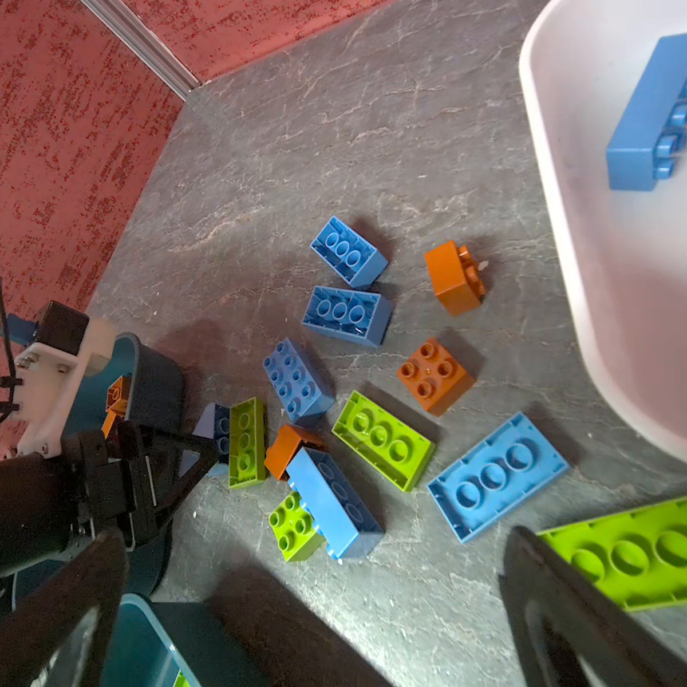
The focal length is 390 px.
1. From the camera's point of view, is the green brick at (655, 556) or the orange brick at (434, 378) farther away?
The orange brick.
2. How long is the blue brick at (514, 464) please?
6.4 centimetres.
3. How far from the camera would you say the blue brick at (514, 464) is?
19.8 centimetres.
